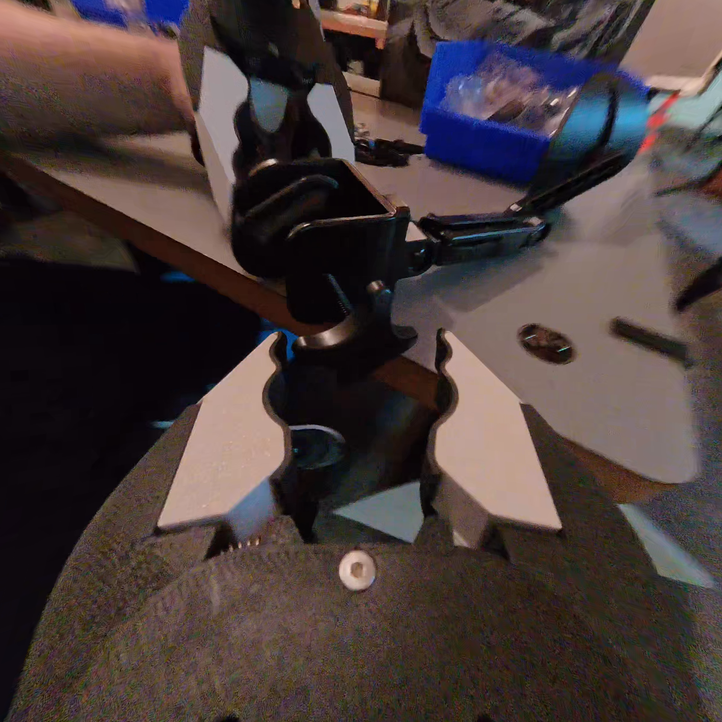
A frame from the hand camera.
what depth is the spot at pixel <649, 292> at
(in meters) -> 0.235m
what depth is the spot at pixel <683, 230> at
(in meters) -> 2.277m
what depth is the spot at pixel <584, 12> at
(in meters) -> 0.438m
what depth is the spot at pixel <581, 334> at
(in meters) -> 0.194m
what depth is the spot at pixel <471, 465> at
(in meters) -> 0.072m
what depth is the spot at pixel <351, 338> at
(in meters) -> 0.119m
